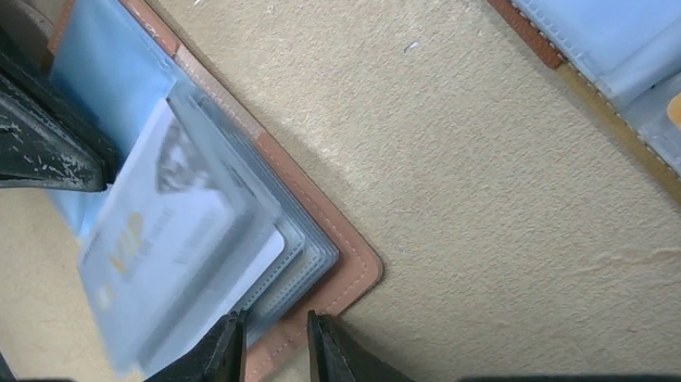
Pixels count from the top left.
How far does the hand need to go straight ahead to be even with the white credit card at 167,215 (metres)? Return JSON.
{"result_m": 0.025}

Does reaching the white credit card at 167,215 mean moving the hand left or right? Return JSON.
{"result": "left"}

